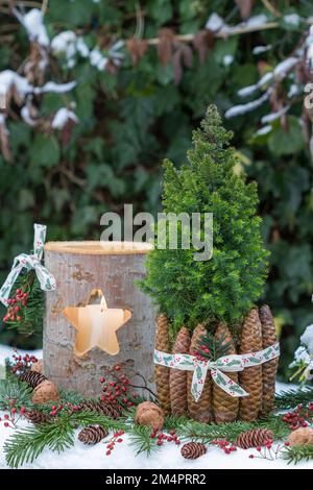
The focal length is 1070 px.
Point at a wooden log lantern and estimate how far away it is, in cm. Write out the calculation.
Location: (121, 312)
Endpoints: (95, 394), (98, 242)
Apparent span = √((98 − 95)² + (394 − 242)²) = 152 px
Actual span ≈ 20.6 cm
Distance from the camera = focal length × actual span ÷ apparent span = 1070 × 20.6 ÷ 152 = 145.0 cm
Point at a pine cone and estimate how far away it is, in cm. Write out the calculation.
Location: (254, 371)
Endpoints: (249, 420), (253, 308)
Apparent span = √((253 − 249)² + (420 − 308)²) = 112 px
Actual span ≈ 14.0 cm
Distance from the camera = focal length × actual span ÷ apparent span = 1070 × 14.0 ÷ 112 = 133.8 cm
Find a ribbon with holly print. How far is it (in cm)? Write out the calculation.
Location: (216, 368)
Endpoints: (154, 363), (279, 354)
Apparent span = √((279 − 154)² + (363 − 354)²) = 125 px
Actual span ≈ 15.2 cm
Distance from the camera = focal length × actual span ÷ apparent span = 1070 × 15.2 ÷ 125 = 130.1 cm
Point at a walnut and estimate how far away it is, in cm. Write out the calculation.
Location: (149, 415)
Endpoints: (137, 407), (163, 423)
Apparent span = √((163 − 137)² + (423 − 407)²) = 31 px
Actual span ≈ 3.8 cm
Distance from the camera = focal length × actual span ÷ apparent span = 1070 × 3.8 ÷ 31 = 131.2 cm
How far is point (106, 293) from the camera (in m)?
1.426
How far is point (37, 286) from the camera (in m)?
1.496
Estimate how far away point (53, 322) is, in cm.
146.8
